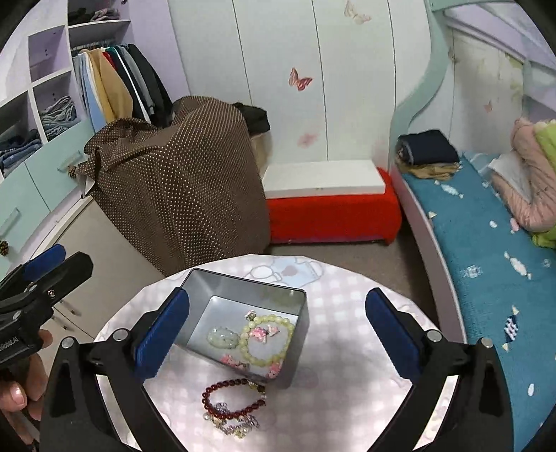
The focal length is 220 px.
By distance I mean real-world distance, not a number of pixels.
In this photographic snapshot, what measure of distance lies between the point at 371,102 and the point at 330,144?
349mm

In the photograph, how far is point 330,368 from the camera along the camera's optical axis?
197 mm

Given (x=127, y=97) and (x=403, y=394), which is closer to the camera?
(x=403, y=394)

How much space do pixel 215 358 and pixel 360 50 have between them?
1273 millimetres

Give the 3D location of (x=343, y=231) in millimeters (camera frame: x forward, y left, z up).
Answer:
(1119, -341, -30)

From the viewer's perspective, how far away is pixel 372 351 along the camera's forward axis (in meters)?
0.20

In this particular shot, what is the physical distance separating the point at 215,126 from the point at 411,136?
932 millimetres

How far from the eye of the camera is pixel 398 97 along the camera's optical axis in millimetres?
900

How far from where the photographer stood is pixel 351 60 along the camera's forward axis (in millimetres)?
827

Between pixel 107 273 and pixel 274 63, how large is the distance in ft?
4.08

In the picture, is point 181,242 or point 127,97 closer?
point 181,242

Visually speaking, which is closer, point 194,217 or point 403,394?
point 403,394

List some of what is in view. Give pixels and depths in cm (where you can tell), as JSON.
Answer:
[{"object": "bed", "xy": [490, 246]}, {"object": "brown dotted cover", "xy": [192, 189], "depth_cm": 56.8}, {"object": "grey metal tin", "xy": [295, 354]}, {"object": "pink checked cloth", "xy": [348, 352], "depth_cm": 20.6}, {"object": "pale jade pendant", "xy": [223, 336], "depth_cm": 24.0}, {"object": "silver pearl chain", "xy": [234, 427]}]

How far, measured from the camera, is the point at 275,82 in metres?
0.97

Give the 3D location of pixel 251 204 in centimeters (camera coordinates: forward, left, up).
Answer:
(92.8, 11.3, 9.0)

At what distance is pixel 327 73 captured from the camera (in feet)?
2.95

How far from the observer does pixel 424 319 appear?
0.21 m

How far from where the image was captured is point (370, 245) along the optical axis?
1182 millimetres
